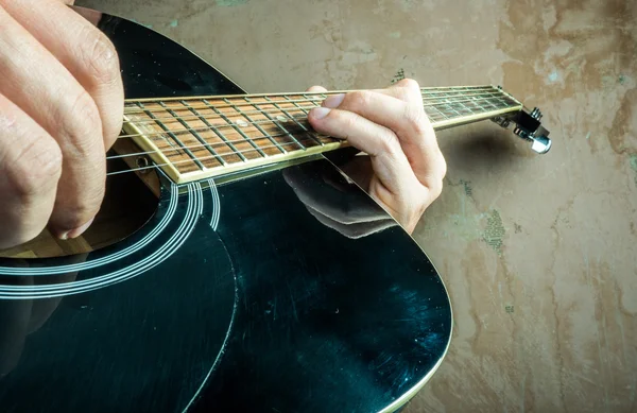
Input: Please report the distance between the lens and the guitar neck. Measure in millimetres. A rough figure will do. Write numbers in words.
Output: Six hundred nineteen millimetres.
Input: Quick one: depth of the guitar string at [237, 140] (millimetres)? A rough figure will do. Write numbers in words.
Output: Five hundred eighty millimetres.
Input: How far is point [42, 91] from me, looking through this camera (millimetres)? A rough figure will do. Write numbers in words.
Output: Four hundred twenty-one millimetres.
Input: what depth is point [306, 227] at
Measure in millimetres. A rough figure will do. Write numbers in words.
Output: Five hundred forty-nine millimetres.
